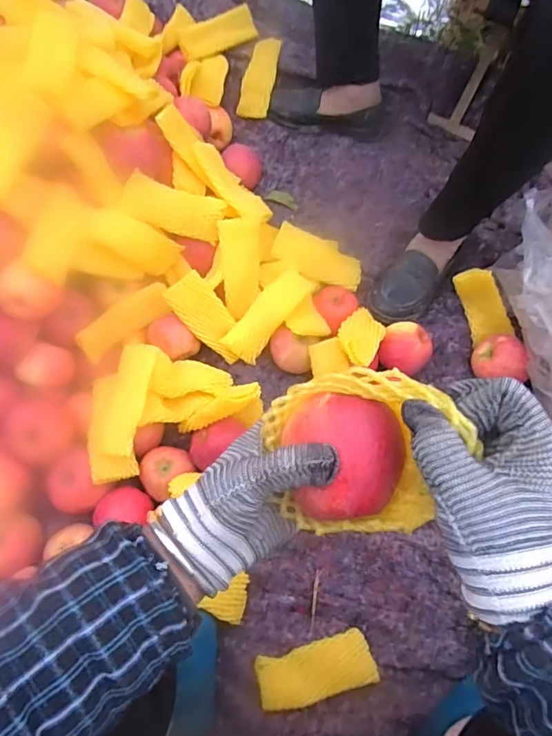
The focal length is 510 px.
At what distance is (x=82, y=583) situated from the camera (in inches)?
10.48

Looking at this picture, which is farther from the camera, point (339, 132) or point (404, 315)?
point (339, 132)

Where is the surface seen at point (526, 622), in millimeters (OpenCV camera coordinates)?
(113, 115, 229)

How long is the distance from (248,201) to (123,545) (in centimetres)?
64.5

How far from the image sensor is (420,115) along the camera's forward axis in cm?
105.7

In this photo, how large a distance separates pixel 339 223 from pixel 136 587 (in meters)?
0.79

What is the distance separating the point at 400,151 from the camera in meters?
1.02

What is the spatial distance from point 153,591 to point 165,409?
0.47 m

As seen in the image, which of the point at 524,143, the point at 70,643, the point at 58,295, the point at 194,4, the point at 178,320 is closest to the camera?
the point at 70,643

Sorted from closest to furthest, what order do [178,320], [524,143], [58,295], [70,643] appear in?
[70,643]
[524,143]
[58,295]
[178,320]

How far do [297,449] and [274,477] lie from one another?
0.02 metres

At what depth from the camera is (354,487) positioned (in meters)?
0.28

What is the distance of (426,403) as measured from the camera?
10.27 inches

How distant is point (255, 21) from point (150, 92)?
46.7cm

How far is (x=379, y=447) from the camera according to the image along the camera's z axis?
0.29m

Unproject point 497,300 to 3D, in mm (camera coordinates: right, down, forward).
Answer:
(340, -103, 778)

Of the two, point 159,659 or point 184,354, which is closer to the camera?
point 159,659

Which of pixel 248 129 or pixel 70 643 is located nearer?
pixel 70 643

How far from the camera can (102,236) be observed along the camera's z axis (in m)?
0.73

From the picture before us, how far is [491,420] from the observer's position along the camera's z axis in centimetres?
25.2

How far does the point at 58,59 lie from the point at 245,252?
1.198 ft

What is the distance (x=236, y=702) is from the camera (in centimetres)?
64.7

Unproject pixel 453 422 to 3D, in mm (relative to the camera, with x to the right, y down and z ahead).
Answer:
(89, 27, 254)
